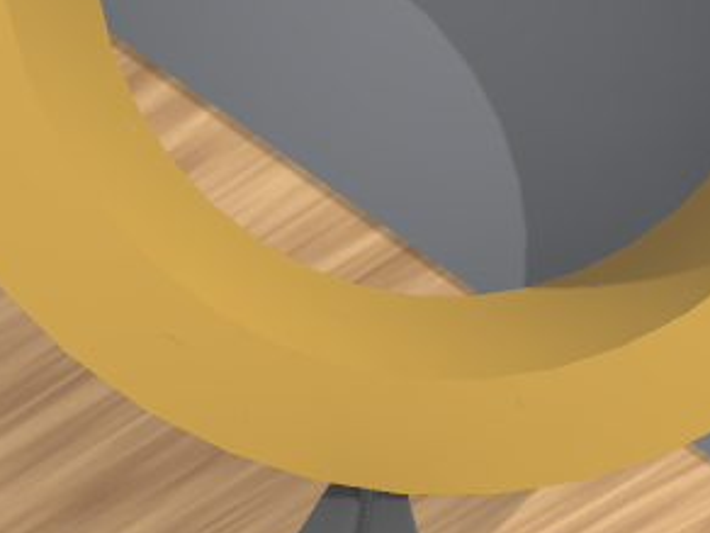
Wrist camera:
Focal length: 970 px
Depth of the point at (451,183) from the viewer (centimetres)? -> 11.0 centimetres
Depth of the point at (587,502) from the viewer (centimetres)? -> 12.2 centimetres
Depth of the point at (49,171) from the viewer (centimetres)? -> 8.8 centimetres
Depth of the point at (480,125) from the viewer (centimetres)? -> 10.8 centimetres
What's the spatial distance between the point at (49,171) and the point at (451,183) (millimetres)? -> 44 millimetres
